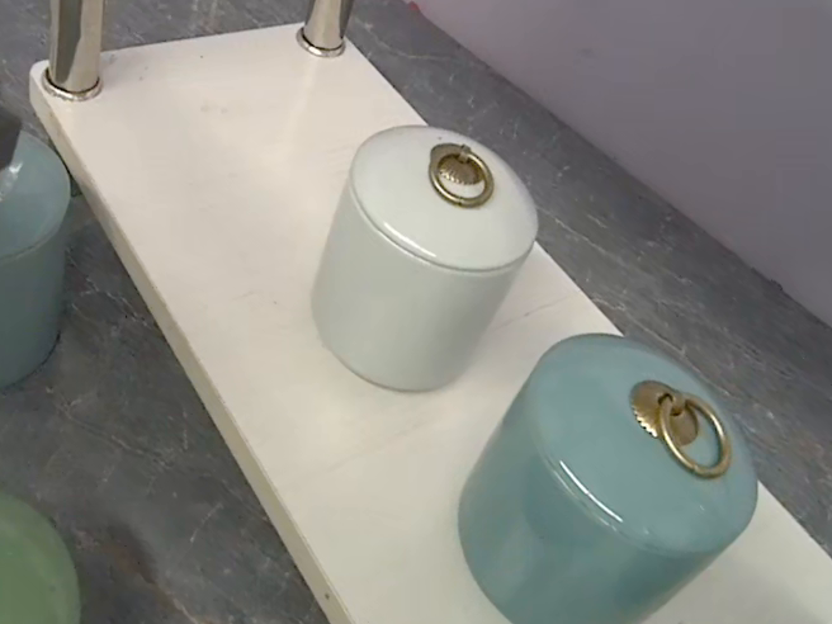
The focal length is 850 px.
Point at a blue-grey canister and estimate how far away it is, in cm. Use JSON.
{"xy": [606, 495], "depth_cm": 25.1}
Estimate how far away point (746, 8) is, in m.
0.549
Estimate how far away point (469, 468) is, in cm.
34.1
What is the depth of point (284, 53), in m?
0.507
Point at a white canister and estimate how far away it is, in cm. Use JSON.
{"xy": [429, 241], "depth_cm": 30.6}
